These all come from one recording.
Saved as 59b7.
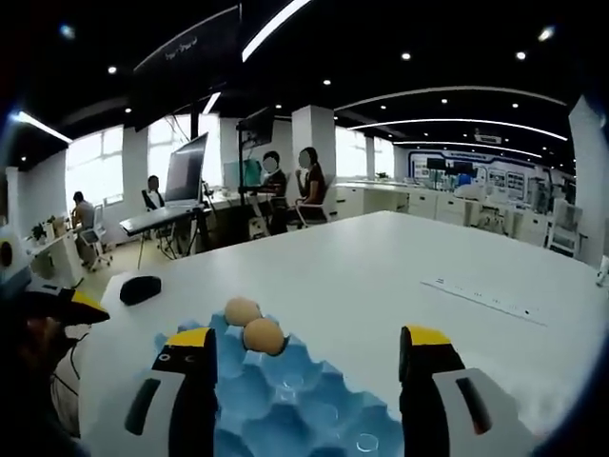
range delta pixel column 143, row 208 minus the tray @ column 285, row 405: 3.04 m.
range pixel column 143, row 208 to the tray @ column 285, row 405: 4.64 m.
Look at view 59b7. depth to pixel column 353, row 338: 0.22 m.
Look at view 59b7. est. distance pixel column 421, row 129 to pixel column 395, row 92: 2.79 m.
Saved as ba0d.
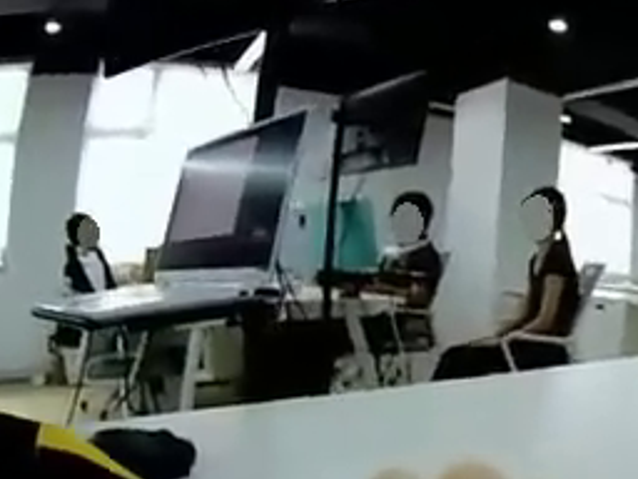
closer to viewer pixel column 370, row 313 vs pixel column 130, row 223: Pixel column 370, row 313.
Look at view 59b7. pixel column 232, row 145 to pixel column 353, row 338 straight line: 4.75 m.
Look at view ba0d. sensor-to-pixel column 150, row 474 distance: 0.34 m.
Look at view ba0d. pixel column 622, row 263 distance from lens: 4.97 m.
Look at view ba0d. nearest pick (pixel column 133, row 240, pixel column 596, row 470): Pixel column 596, row 470.
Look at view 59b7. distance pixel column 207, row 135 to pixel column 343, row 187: 3.03 m.
